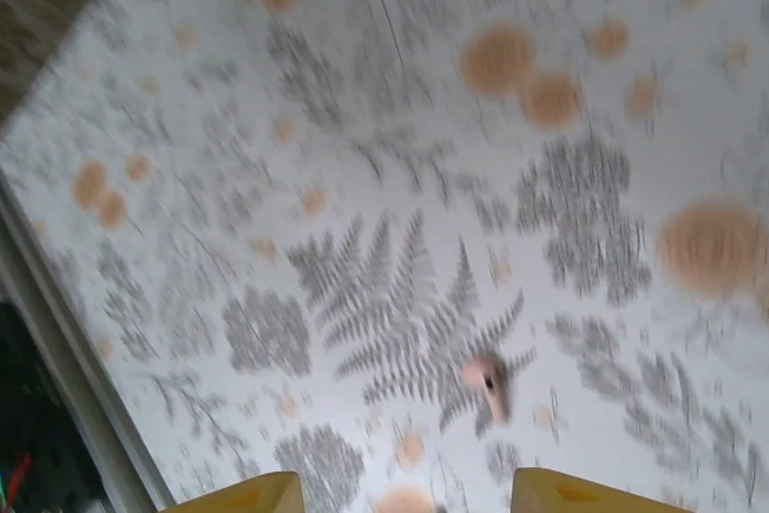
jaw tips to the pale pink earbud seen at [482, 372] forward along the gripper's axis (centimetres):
14.9
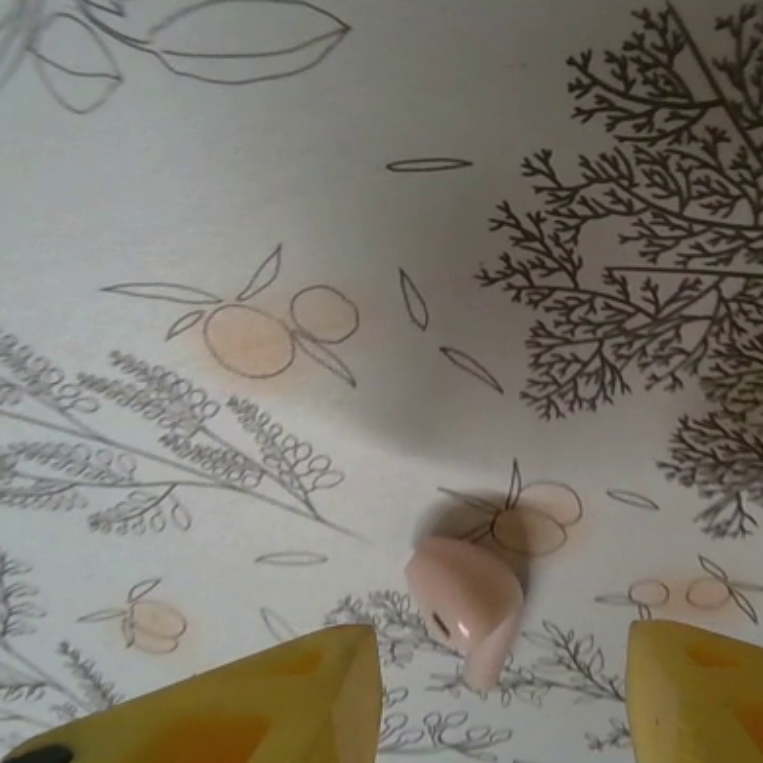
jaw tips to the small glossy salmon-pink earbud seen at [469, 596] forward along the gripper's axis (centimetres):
1.4
